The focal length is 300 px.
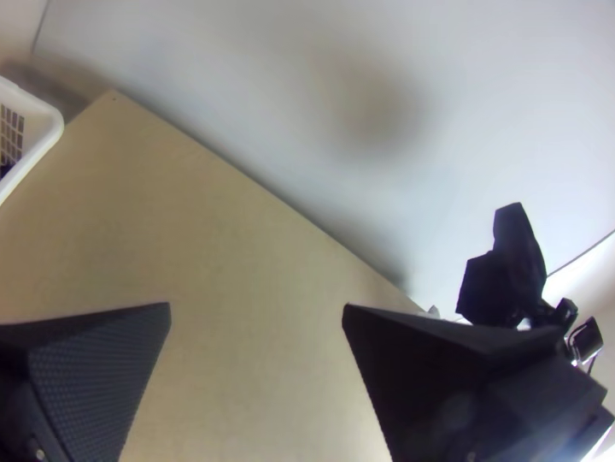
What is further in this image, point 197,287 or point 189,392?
point 197,287

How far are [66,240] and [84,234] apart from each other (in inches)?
1.09

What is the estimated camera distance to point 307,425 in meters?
0.413

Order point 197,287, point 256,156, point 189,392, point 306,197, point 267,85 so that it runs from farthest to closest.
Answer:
1. point 306,197
2. point 256,156
3. point 267,85
4. point 197,287
5. point 189,392

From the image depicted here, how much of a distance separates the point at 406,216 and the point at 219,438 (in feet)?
2.322

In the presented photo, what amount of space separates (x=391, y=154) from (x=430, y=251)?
1.300 ft

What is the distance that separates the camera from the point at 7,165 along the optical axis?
357mm

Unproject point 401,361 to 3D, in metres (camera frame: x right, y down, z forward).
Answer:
(0.027, 0.036, 0.074)

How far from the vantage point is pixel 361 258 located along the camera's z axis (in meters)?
0.957

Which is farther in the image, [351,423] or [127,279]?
[351,423]

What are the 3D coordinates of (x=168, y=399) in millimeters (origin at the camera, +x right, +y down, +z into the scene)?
(-162, 209, 289)

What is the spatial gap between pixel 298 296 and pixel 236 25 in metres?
0.544

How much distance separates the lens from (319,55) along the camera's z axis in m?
0.511

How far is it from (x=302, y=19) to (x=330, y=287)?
1.800ft

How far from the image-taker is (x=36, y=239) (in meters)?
0.248

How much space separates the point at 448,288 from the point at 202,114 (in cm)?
102.4

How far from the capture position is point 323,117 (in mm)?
615

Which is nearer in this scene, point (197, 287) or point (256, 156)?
point (197, 287)

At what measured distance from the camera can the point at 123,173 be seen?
1.281ft

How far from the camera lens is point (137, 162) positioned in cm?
41.8

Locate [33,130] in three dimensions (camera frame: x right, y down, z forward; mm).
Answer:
(-453, -180, 315)

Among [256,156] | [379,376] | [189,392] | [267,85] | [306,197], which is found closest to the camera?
[379,376]

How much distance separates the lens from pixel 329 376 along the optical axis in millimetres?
499
